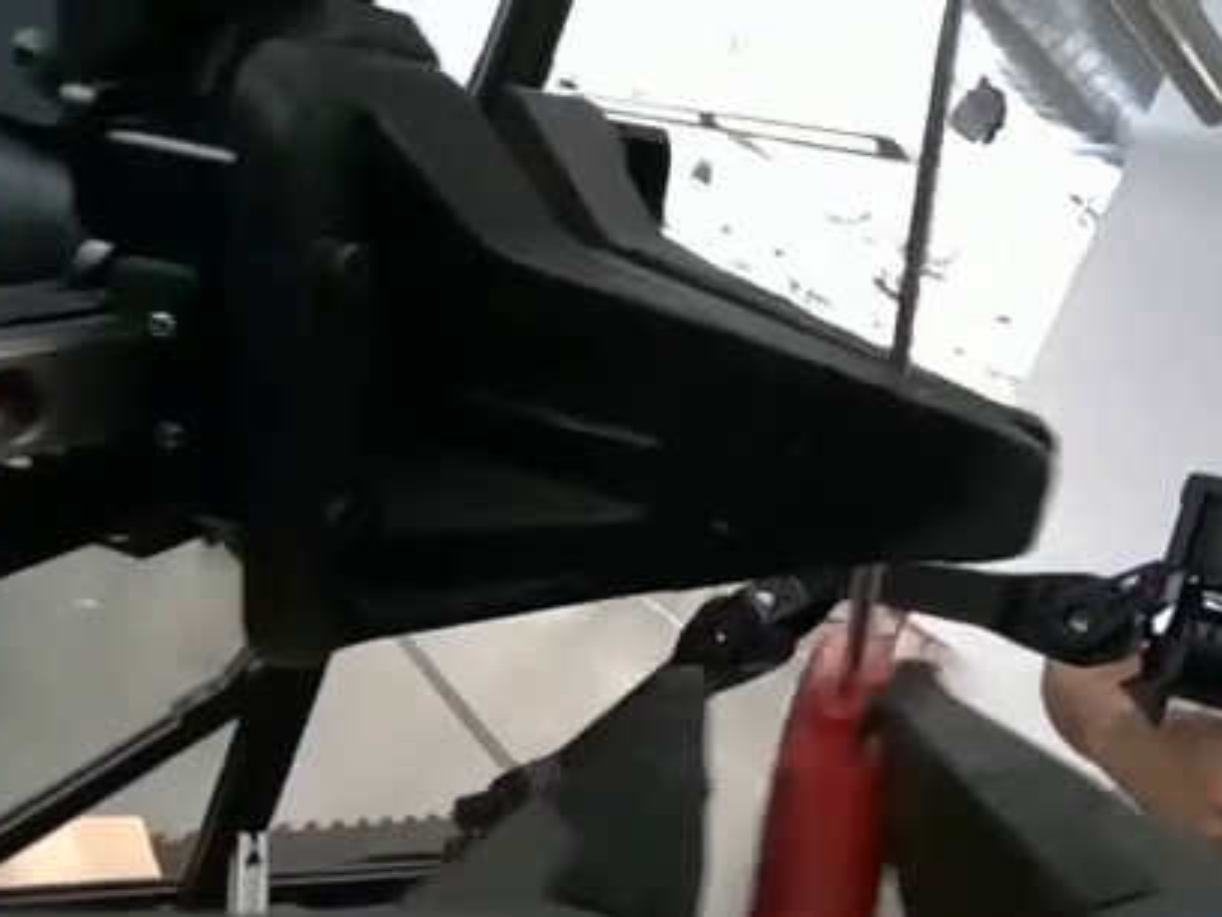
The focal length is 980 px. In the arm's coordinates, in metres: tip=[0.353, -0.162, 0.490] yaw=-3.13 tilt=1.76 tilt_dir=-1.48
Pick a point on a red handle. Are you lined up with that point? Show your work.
Red handle: pixel (810, 840)
Spot straight below the gripper: (800, 718)
Gap right in the image ≈ 0.003 m
Gap up in the image ≈ -0.013 m
Image right, in the arm's axes = (cos(yaw), sin(yaw)) = (cos(-3.13), sin(-3.13)) = (-1.000, -0.012)
Image up, in the arm's axes = (-sin(yaw), cos(yaw)) = (0.012, -1.000)
Move = gap right · image right + gap up · image up = 0.003 · (-1.000, -0.012) + (-0.013) · (0.012, -1.000) = (-0.003, 0.013) m
New position = tip + move = (0.353, -0.162) + (-0.003, 0.013) = (0.350, -0.149) m
Distance to move = √((-0.003)² + 0.013²) = 0.013 m
Lined up (within 0.02 m)? 0.013 < 0.02, so yes
